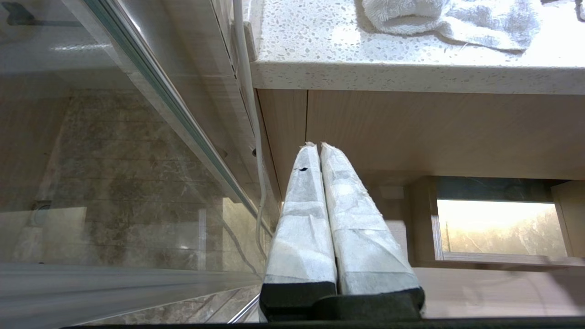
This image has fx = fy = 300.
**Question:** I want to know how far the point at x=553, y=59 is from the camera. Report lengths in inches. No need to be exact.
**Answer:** about 10 inches

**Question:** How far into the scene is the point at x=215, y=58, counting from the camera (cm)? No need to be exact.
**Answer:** about 22 centimetres

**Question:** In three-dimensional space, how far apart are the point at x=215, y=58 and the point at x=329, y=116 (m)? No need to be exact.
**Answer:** about 0.18 metres

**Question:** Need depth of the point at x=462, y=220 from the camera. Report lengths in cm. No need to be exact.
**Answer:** about 80 centimetres

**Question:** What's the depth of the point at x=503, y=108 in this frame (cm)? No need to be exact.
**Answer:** about 32 centimetres

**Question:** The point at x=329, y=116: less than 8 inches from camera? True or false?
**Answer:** false

